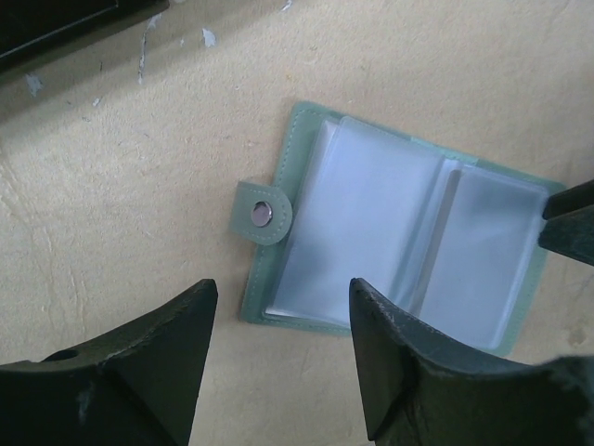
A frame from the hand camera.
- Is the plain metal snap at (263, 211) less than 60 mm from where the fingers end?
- Yes
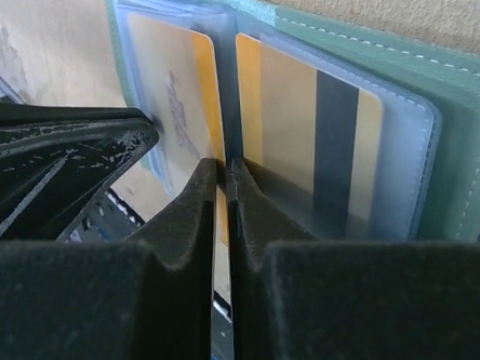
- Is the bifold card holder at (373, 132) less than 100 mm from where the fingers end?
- Yes
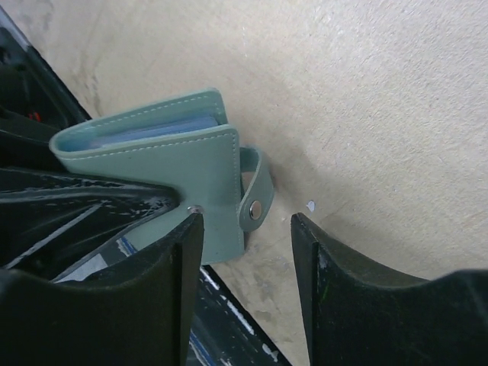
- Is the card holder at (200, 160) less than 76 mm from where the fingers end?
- Yes
